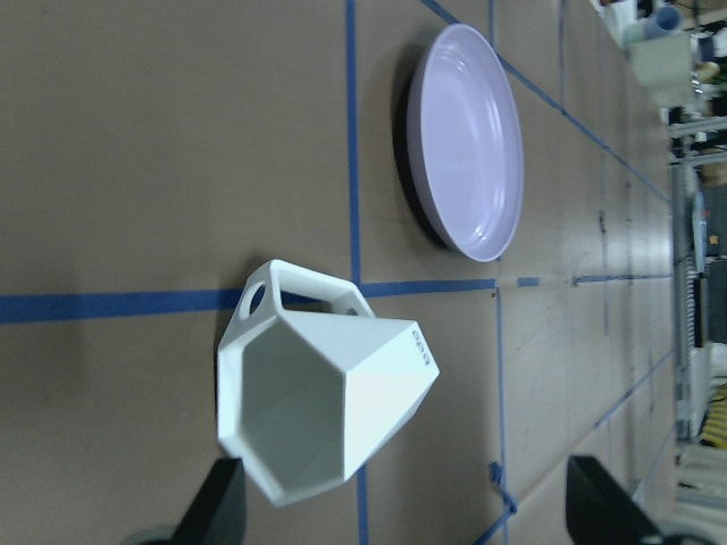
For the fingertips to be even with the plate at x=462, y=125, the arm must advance 328 millimetres.
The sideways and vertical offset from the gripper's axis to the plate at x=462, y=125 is 74 millimetres to the right and 157 millimetres up.
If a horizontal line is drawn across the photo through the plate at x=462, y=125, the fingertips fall below it.
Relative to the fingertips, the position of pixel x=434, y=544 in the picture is lower.
